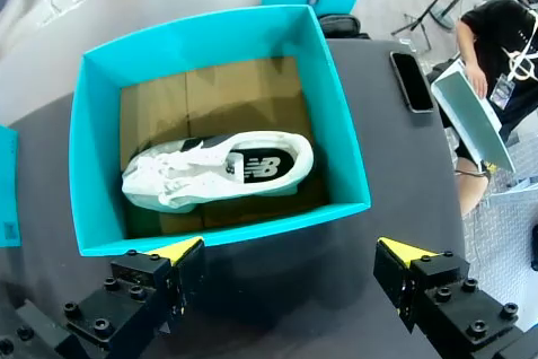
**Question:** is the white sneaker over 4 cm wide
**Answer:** yes

